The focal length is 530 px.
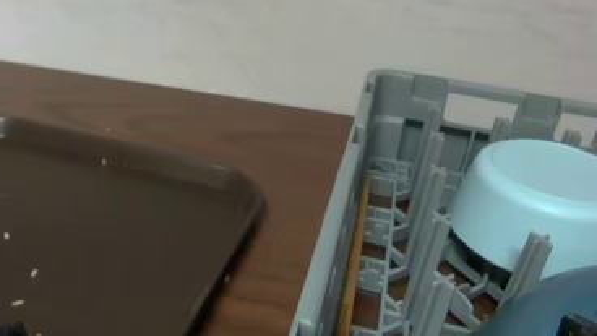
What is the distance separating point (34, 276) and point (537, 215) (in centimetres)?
31.1

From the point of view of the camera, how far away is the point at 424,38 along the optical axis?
1.875 feet

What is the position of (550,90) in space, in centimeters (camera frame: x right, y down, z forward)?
(27.3, -8.4, 57.7)

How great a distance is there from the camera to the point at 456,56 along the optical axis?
57.5 centimetres

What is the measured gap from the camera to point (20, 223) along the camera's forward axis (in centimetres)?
37.5

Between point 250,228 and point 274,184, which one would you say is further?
point 274,184

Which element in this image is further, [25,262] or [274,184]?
[274,184]

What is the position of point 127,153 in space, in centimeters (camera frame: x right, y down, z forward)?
(-15.4, -1.3, 47.0)

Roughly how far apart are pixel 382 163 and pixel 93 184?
0.830 feet

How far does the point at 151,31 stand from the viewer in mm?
612

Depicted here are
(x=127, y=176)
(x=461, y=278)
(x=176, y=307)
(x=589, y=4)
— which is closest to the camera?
(x=176, y=307)

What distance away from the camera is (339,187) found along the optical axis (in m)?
0.288

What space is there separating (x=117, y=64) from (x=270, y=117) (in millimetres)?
207

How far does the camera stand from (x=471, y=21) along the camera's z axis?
1.827 feet

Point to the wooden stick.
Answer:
(346, 294)

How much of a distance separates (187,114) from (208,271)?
10.42 inches

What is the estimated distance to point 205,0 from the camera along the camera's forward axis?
1.925 feet

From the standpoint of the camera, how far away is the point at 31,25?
63.2cm
